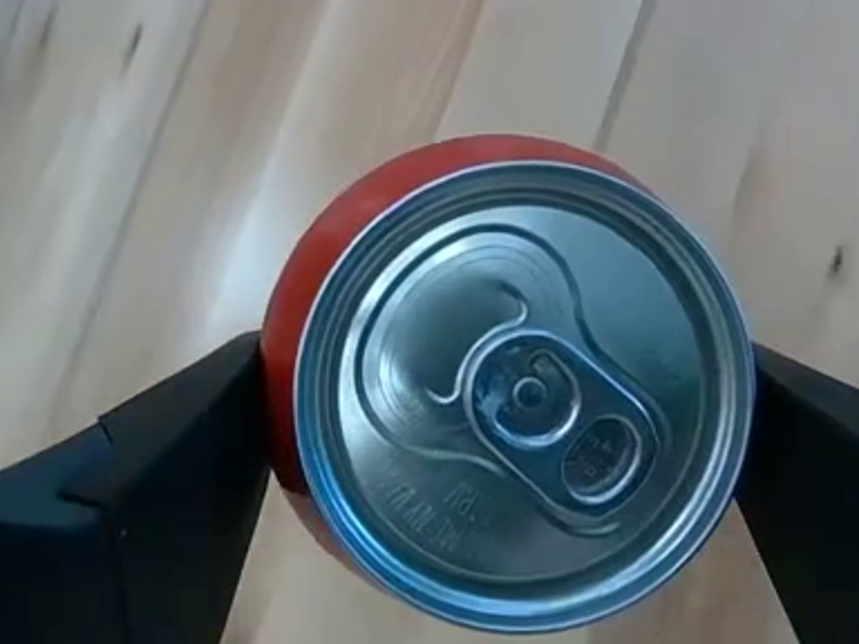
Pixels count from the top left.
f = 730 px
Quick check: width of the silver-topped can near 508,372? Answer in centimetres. 5.9 cm
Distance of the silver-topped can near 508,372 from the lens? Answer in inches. 3.3 in
